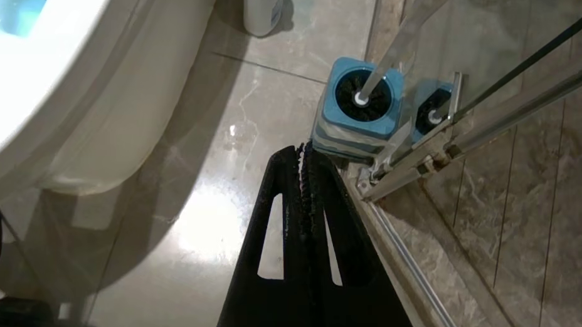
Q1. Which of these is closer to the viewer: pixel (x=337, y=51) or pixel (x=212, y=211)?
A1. pixel (x=212, y=211)

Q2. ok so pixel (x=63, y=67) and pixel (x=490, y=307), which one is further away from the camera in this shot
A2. pixel (x=490, y=307)

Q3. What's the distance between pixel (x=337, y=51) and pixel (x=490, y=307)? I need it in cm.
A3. 48.9

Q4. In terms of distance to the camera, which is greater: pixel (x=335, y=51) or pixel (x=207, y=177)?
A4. pixel (x=335, y=51)

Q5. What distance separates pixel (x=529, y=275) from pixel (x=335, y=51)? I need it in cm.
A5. 48.7

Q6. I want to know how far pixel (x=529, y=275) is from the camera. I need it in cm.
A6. 65.1

